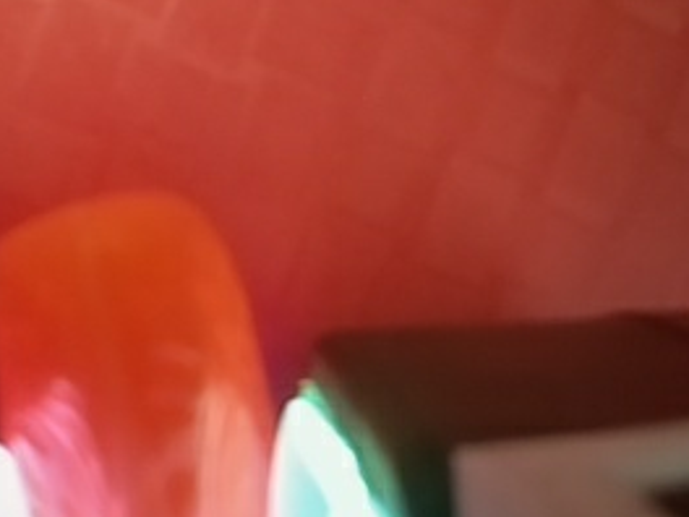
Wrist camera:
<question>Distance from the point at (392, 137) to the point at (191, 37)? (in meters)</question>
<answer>0.017 m</answer>
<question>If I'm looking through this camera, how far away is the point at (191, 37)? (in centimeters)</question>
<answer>6.2 cm</answer>
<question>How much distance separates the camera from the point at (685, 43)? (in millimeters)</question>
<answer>74 mm</answer>
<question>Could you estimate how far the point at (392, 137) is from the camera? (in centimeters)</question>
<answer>6.8 cm</answer>
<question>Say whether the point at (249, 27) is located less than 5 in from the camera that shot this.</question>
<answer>yep</answer>
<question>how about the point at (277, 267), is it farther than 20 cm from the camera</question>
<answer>nope</answer>
